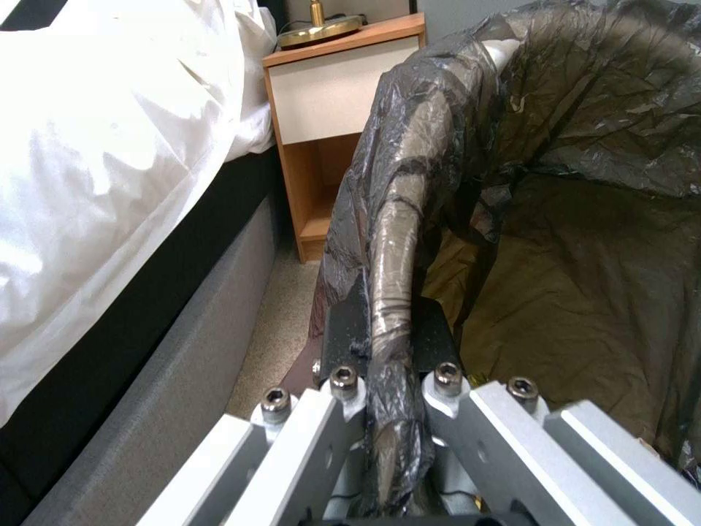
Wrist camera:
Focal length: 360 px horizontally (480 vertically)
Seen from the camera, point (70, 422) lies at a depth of 43.3 cm.
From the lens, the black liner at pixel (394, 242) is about 11.8 cm away.
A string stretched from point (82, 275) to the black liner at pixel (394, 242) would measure 42.4 cm.
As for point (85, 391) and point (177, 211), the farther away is point (177, 211).
